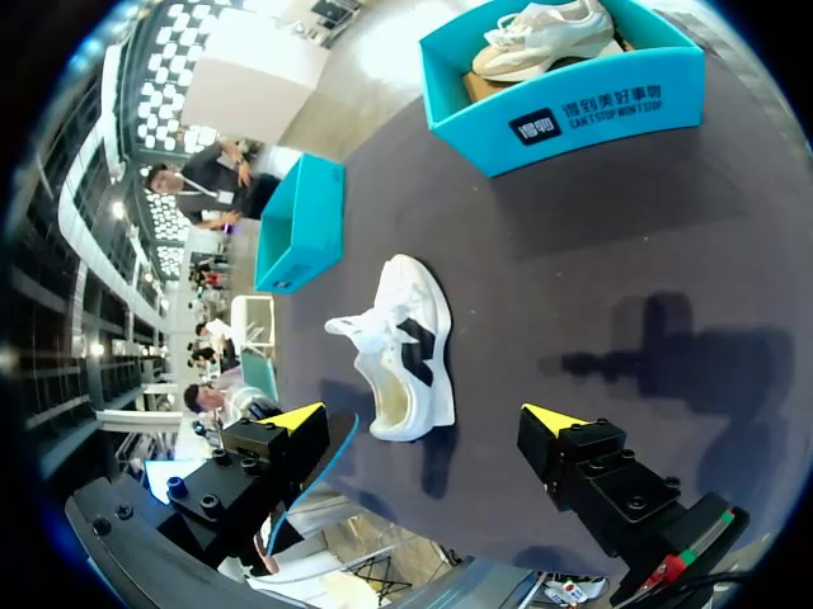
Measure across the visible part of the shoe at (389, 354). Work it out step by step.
Real size ~ 14.9 cm
Endpoints: (356, 369), (450, 328)
Size in pixels = sqrt((450 - 356)**2 + (369 - 328)**2) = 103 px
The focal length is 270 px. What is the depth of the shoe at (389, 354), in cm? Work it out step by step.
Depth = focal length * real size / size in pixels = 270 * 14.9 / 103 = 39.1 cm
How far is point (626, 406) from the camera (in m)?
0.230
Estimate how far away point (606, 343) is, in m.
0.256
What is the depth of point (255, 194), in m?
1.386
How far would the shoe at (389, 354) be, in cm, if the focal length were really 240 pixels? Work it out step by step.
Depth = focal length * real size / size in pixels = 240 * 14.9 / 103 = 34.7 cm
